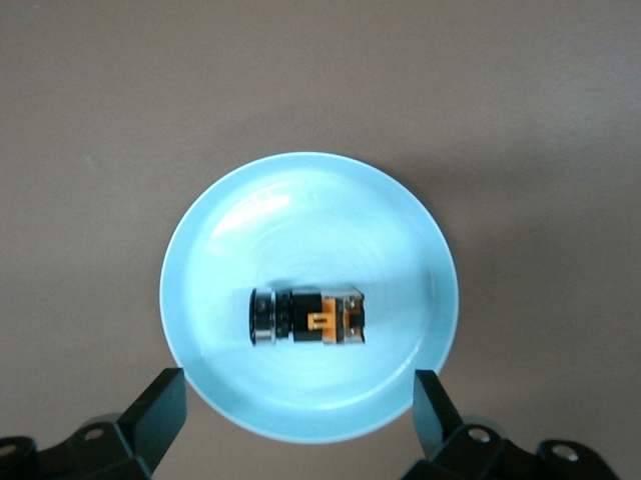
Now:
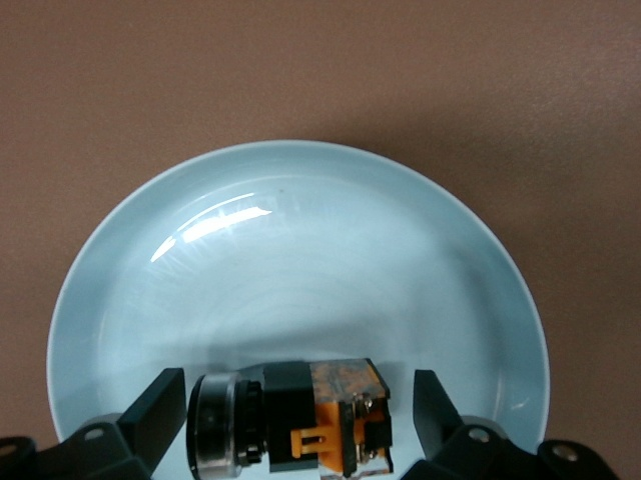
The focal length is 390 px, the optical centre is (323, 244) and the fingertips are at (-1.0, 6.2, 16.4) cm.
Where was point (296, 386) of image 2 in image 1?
[311, 293]
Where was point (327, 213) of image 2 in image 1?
[336, 201]
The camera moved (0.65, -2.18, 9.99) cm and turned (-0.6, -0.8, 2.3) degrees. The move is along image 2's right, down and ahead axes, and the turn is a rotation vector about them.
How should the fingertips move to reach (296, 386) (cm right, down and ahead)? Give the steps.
Match in image 1: (311, 293)
Lens distortion: small
Corrected for the turn = (311, 293) rotated by (0.6, 0.8, -2.3) degrees = (318, 289)
Shift in y = 289 − 386 = -97 px
Pixels from centre = 289 − 244 = 45 px
Depth = (focal length × move down − pixels from centre × move ahead) ÷ shift = (390 × (-2.18) − 45 × 9.99) ÷ (-97) = (-850.2 − 449.55) ÷ (-97) = -1299.75 ÷ (-97) = 13.4 cm
Right of the camera = (x − centre x) × depth ÷ focal length = (296 − 323) × 13.4 ÷ 390 = -0.9 cm
Down from the camera = (y − centre y) × depth ÷ focal length = (386 − 244) × 13.4 ÷ 390 = 4.9 cm
From the fingertips = (right, down, depth) − fingertips = (-0.9, 4.9, 13.4) − (-1.0, 6.2, 16.4) = (0.1, -1.3, -3.0) cm
Between the fingers? maybe
